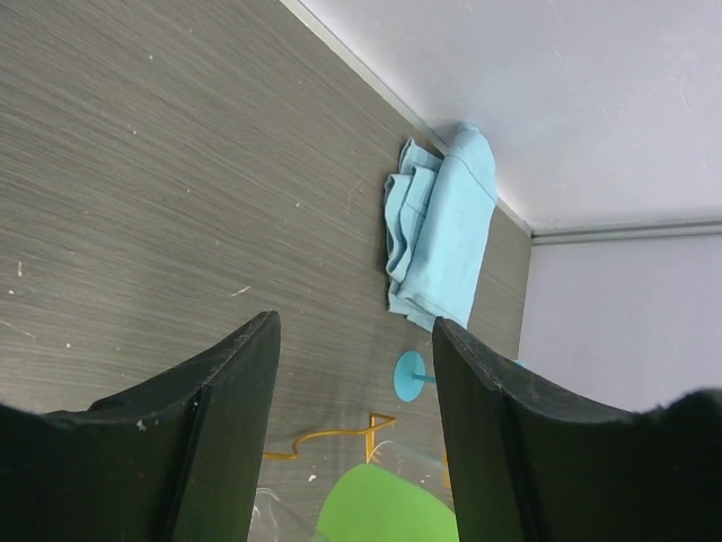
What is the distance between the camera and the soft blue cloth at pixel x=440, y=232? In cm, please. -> ~62.8 centimetres.
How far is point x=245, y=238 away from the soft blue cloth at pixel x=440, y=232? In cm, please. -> ~28.8 centimetres.
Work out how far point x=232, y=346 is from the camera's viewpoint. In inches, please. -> ~4.4 inches.
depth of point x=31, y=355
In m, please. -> ~0.326 metres.
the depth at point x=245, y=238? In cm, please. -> ~46.1 centimetres.
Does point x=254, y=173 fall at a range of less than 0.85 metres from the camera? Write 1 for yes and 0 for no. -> 1
